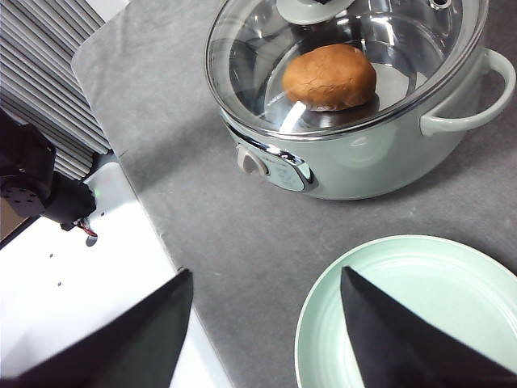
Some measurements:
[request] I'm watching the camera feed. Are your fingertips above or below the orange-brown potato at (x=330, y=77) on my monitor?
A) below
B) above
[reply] A)
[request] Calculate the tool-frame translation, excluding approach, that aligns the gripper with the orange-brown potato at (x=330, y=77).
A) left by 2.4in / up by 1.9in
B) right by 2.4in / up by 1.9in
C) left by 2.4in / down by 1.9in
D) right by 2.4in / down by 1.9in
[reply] B)
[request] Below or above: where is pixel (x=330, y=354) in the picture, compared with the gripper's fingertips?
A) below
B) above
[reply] A)
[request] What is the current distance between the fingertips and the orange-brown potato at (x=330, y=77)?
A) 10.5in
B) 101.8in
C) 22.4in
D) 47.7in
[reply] A)
